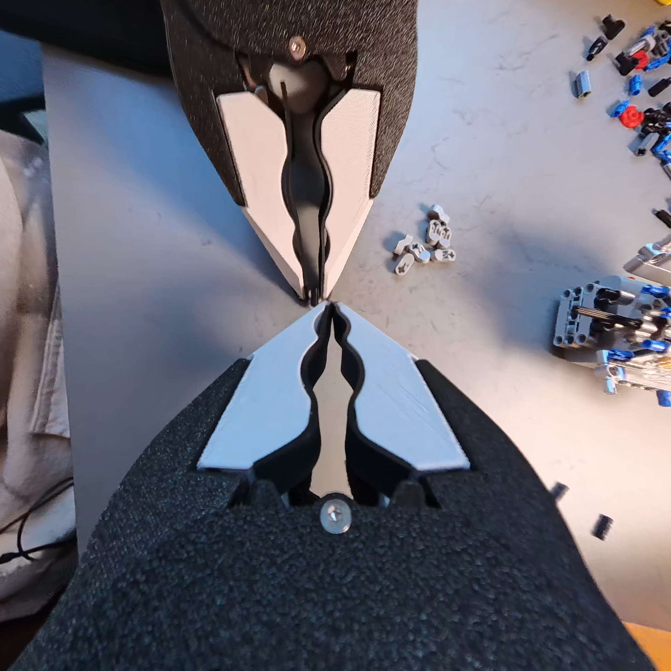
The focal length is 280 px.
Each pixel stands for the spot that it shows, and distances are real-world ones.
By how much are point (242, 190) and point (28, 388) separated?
0.582 ft

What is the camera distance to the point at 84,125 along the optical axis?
0.182 m

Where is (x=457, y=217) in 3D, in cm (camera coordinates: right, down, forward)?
(8.5, -8.2, 19.7)

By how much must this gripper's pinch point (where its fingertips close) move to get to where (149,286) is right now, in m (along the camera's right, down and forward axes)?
(-0.118, -0.016, 0.025)

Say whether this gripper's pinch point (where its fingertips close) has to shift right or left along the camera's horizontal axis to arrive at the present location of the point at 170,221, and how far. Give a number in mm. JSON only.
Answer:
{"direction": "left", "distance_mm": 106}

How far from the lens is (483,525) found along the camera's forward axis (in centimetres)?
5.4

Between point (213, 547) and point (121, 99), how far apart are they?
0.865 ft

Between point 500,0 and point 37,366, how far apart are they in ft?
1.351

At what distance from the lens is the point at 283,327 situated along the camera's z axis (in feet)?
0.598

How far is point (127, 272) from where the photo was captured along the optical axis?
0.581ft

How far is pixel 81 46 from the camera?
0.585ft

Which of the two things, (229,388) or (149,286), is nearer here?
(229,388)

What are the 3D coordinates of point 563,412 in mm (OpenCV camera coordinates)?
(155, 52, 191)

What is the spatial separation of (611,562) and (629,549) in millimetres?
16

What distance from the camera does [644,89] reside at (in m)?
0.216

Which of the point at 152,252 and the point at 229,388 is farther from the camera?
the point at 152,252

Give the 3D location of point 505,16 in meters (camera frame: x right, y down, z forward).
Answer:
(0.128, -0.240, 0.212)

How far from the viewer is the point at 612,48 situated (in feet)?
0.712

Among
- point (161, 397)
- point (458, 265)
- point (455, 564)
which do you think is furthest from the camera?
point (458, 265)

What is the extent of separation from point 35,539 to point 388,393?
0.268 m

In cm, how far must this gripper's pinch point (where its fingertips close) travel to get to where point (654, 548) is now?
26.6

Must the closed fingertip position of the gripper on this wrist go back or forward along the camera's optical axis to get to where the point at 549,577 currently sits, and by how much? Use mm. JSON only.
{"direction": "back", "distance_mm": 105}

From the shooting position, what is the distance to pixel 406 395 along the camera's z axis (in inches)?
3.25

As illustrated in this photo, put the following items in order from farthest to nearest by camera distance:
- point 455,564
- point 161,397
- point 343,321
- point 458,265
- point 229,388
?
point 458,265 > point 161,397 > point 343,321 > point 229,388 > point 455,564

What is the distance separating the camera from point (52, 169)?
0.178 meters

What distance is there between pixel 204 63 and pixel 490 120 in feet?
0.651

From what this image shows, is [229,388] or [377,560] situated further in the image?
[229,388]
